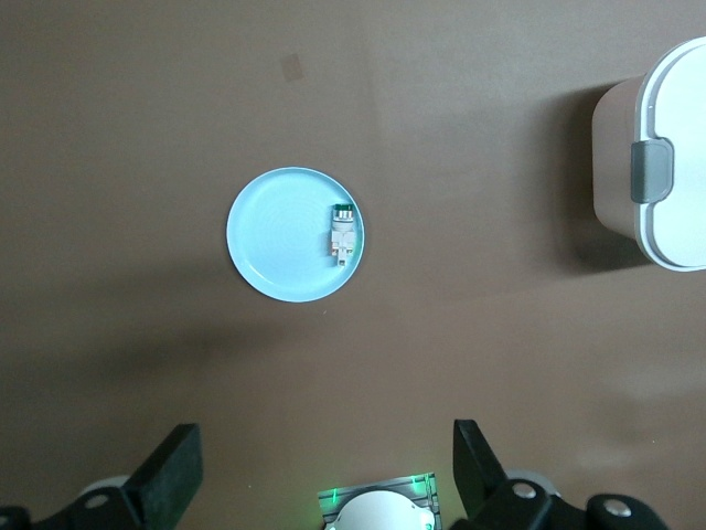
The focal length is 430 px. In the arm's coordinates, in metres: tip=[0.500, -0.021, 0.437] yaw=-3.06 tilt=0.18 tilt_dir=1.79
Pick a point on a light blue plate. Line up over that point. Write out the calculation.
Light blue plate: at (278, 231)
Going straight down, the gripper lands at: (340, 233)
Error right in the image ~ -0.084 m
Error up in the image ~ 0.000 m
Image right, in the arm's axes = (cos(yaw), sin(yaw)) = (cos(-3.06), sin(-3.06)) = (-0.997, -0.082)
Image up, in the arm's axes = (-sin(yaw), cos(yaw)) = (0.082, -0.997)
Move = error right * image right + error up * image up = -0.084 * (-0.997, -0.082) + 0.000 * (0.082, -0.997) = (0.084, 0.007) m
New position = tip + move = (0.500, -0.021) + (0.084, 0.007) = (0.584, -0.014) m
Length of the move = sqrt(0.084**2 + 0.007**2) = 0.084 m
Already lined up (within 0.02 m)? 0.084 >= 0.02, so no
